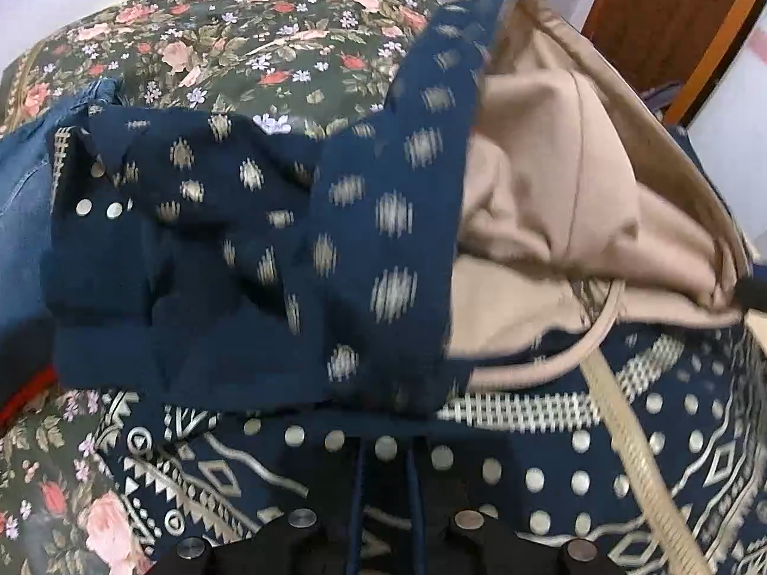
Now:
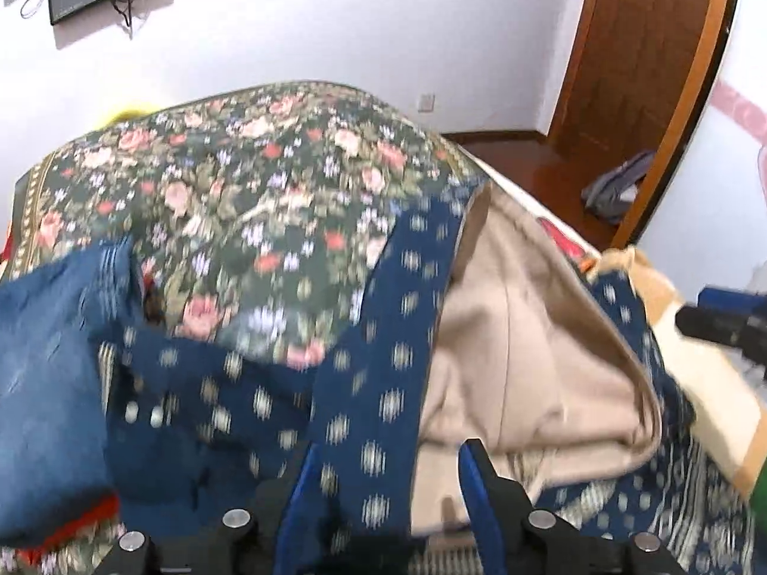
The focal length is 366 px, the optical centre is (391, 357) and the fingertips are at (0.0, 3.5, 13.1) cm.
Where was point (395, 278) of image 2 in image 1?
[434, 42]
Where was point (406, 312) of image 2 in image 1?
[444, 64]
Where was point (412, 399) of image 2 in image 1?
[454, 143]
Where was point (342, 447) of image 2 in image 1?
[351, 208]
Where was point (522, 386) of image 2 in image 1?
[597, 184]
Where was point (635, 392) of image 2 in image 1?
[713, 248]
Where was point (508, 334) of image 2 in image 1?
[579, 117]
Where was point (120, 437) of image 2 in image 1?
[68, 247]
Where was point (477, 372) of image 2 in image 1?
[536, 164]
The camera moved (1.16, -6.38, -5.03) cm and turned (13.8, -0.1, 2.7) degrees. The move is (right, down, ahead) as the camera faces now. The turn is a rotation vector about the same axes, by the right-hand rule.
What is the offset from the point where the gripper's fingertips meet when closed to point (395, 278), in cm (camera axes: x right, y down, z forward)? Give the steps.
Match in image 1: (434, 42)
Lens distortion: too large to triangulate
Depth by eye: about 20.0 cm
Right of the camera = (x - centre x) * depth / focal length = (395 - 391) * 20.0 / 366 = 0.2 cm
Down from the camera = (y - centre y) * depth / focal length = (278 - 357) * 20.0 / 366 = -4.3 cm
Offset = (right, down, depth) - fingertips = (0.2, -4.3, 20.0) - (0.0, 3.5, 13.1) = (0.2, -7.8, 6.9) cm
Between the fingers? no
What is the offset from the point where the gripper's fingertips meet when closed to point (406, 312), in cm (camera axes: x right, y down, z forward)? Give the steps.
Match in image 1: (444, 64)
Lens distortion: too large to triangulate
Depth by eye: about 18.8 cm
Right of the camera = (x - centre x) * depth / focal length = (406 - 391) * 18.8 / 366 = 0.8 cm
Down from the camera = (y - centre y) * depth / focal length = (312 - 357) * 18.8 / 366 = -2.3 cm
Offset = (right, down, depth) - fingertips = (0.8, -2.3, 18.8) - (0.0, 3.5, 13.1) = (0.8, -5.8, 5.7) cm
Between the fingers? no
